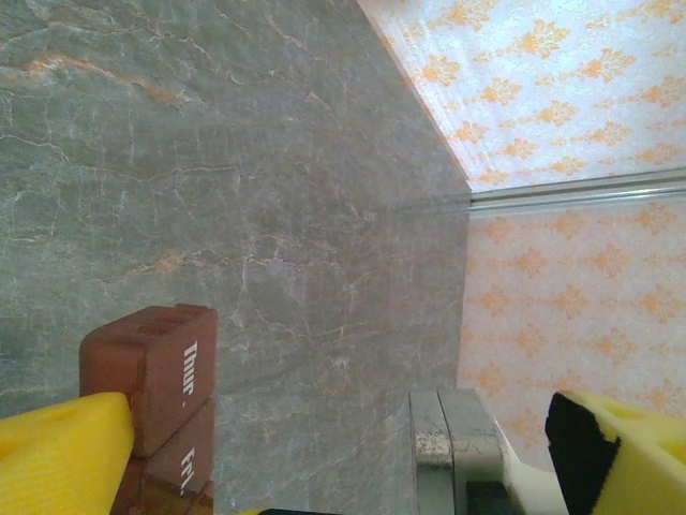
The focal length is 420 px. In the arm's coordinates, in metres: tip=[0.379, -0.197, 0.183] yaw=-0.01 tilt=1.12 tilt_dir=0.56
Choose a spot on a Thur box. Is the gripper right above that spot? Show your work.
Thur box: at (161, 365)
Going straight down, the gripper lands at: (199, 389)
Error right in the image ≈ -0.019 m
Error up in the image ≈ 0.011 m
Image right, in the arm's axes = (cos(yaw), sin(yaw)) = (cos(-0.01), sin(-0.01)) = (1.000, -0.010)
Image up, in the arm's axes = (-sin(yaw), cos(yaw)) = (0.010, 1.000)
Move = error right × image right + error up × image up = -0.019 × (1.000, -0.010) + 0.011 × (0.010, 1.000) = (-0.019, 0.011) m
New position = tip + move = (0.379, -0.197) + (-0.019, 0.011) = (0.360, -0.186) m
Distance to move = √((-0.019)² + 0.011²) = 0.022 m
Lined up (within 0.02 m)? 0.022 ≥ 0.02, so no
